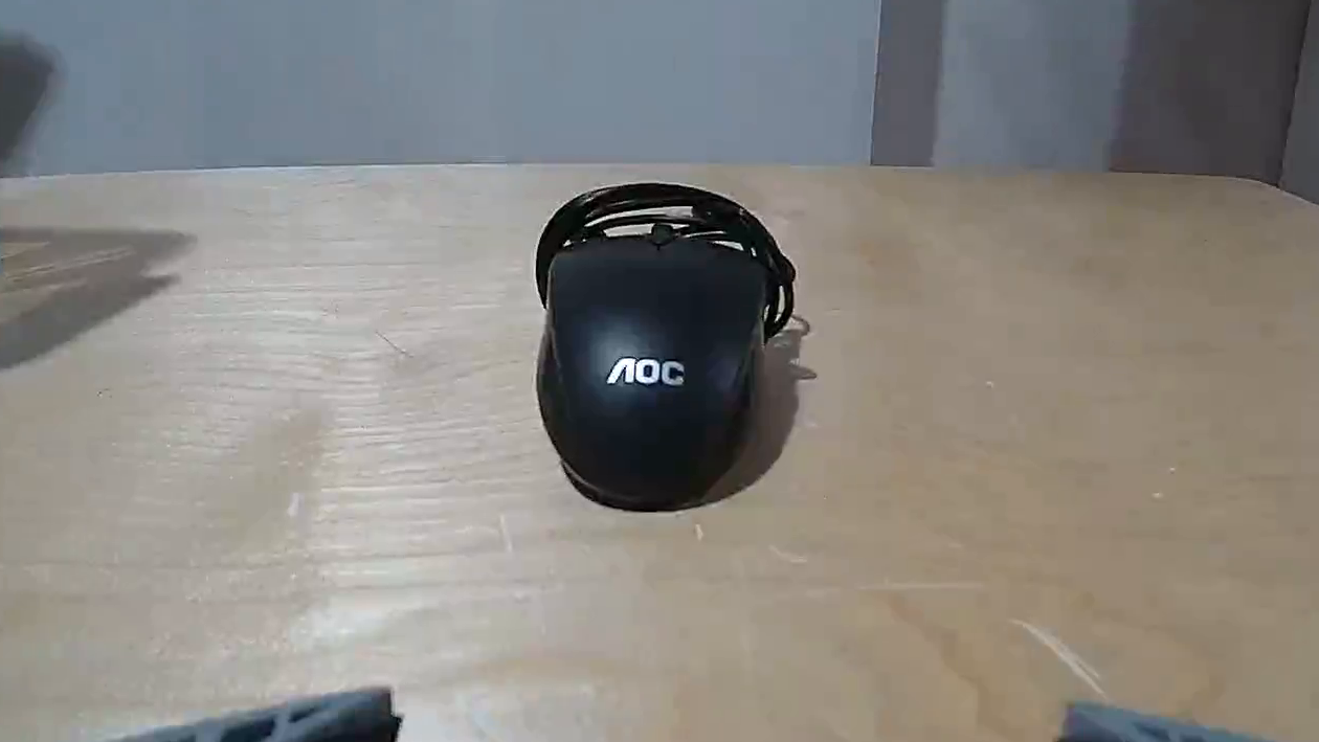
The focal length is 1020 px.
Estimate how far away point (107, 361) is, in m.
0.305
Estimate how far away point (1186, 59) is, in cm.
159.7
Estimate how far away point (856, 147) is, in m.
1.392
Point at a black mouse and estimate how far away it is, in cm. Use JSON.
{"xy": [661, 283], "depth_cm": 25.2}
